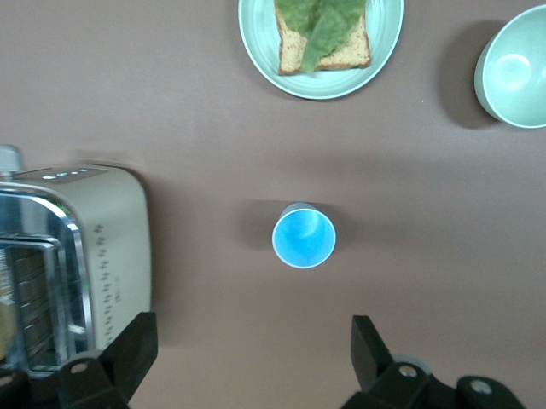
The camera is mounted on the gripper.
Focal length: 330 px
**Question:** Depth reading at the point at (112, 199), in cm? Roughly is fine. Use a full sentence.
**Answer:** The point at (112, 199) has a depth from the camera of 38 centimetres.

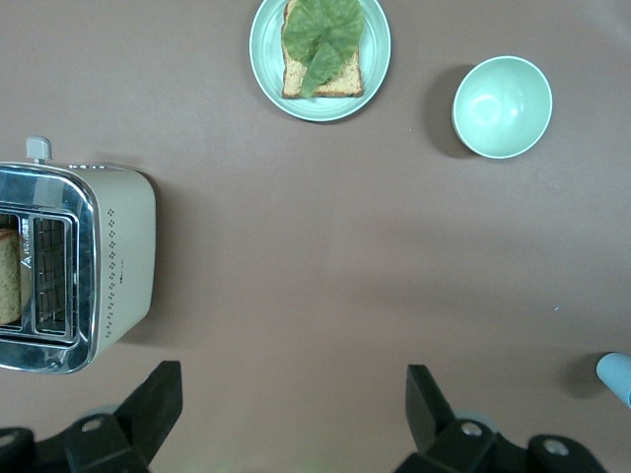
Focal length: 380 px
**Question:** Depth reading at the point at (364, 144), in cm? Roughly is fine. Use a full sentence.
**Answer:** The point at (364, 144) has a depth from the camera of 58 centimetres.

